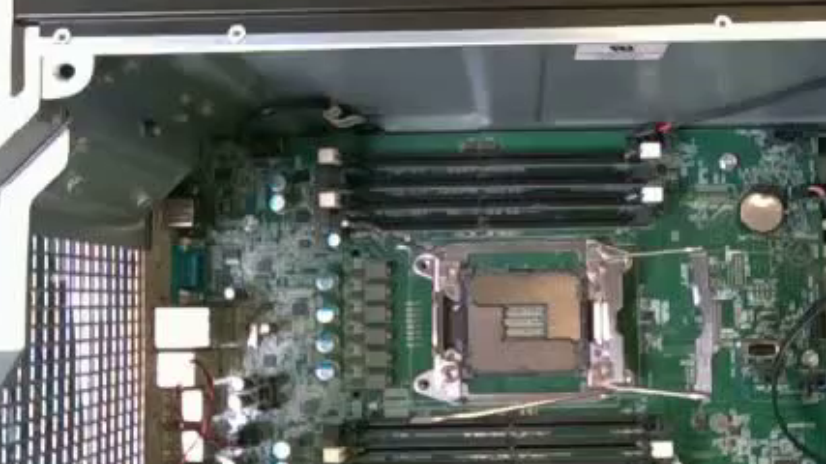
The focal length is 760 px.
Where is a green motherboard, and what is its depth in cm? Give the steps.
Pixel: (517, 350)
Edges: (234, 407), (777, 353)
Span in the image = √((777 − 234)² + (407 − 353)²) = 546 px
Real span ≈ 25.1 cm
Depth = focal length × real span / span in the image = 760 × 25.1 / 546 = 34.9 cm
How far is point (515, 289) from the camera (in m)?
0.359
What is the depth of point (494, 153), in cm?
36.3
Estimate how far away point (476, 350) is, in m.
0.356
